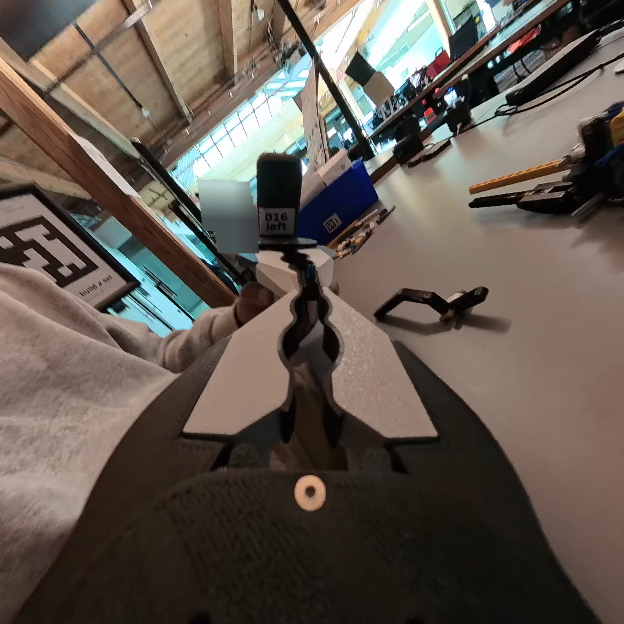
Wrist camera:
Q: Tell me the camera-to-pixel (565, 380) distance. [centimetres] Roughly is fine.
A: 13 cm
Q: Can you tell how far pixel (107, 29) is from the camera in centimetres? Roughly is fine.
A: 296 cm
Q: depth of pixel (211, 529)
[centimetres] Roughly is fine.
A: 5 cm
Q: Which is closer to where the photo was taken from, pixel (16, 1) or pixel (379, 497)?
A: pixel (379, 497)
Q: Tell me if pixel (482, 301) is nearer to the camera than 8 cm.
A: no
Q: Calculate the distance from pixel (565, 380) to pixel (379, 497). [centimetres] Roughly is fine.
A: 13 cm
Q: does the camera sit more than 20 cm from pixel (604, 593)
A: no
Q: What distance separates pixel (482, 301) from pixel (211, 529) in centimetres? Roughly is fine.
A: 19 cm
